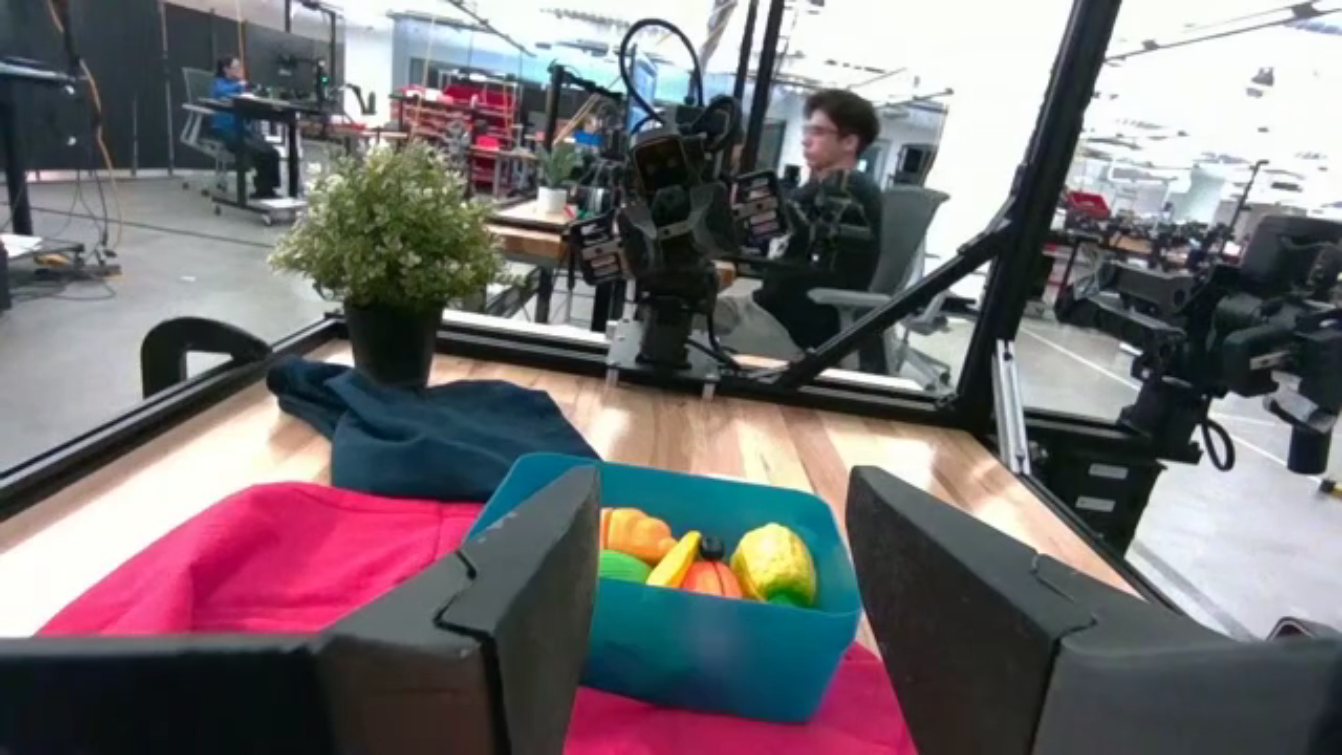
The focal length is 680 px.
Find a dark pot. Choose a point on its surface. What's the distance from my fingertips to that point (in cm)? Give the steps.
Where the fingertips would meet: pixel (738, 502), depth ≈ 11.0 cm
Dark pot: pixel (393, 332), depth ≈ 60.7 cm
Forward = object depth − fingertip depth = 60.7 − 11.0 = 49.7 cm
Right of the fingertips ≈ -26.3 cm
Down from the fingertips ≈ -6.5 cm
Distance = √(forward² + right² + down²) = √(49.7² + (-26.3)² + (-6.5)²) = 56.6 cm
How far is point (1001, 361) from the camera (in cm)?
75.3
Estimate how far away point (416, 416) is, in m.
0.554
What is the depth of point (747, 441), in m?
0.664
